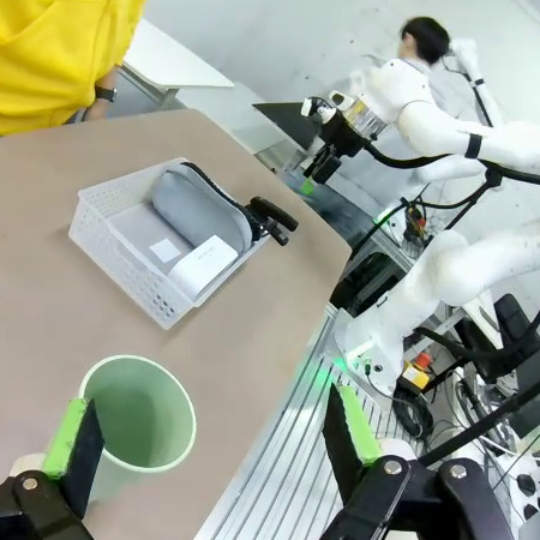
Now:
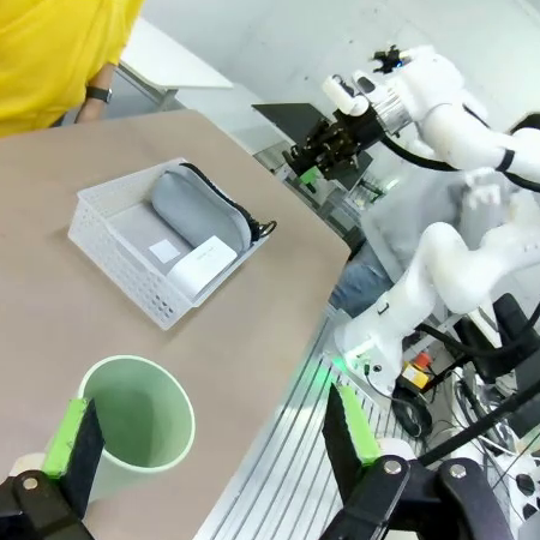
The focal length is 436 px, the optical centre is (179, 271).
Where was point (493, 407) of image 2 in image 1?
[494, 407]
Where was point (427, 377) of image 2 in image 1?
[428, 377]
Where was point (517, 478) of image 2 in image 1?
[518, 478]
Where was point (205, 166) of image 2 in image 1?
[206, 165]
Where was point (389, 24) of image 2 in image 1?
[390, 24]
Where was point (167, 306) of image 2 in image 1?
[168, 306]
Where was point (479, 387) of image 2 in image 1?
[480, 387]
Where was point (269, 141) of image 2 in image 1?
[270, 139]
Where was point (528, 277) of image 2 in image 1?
[532, 280]
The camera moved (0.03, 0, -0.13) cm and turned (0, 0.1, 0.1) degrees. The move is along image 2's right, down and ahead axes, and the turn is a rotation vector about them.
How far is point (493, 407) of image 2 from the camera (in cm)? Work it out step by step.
In image 1: (494, 407)
Lens distortion: too large to triangulate
Estimated depth ≈ 101.6 cm
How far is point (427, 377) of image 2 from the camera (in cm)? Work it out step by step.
In image 1: (428, 377)
Lens distortion: too large to triangulate
Estimated depth ≈ 100.0 cm
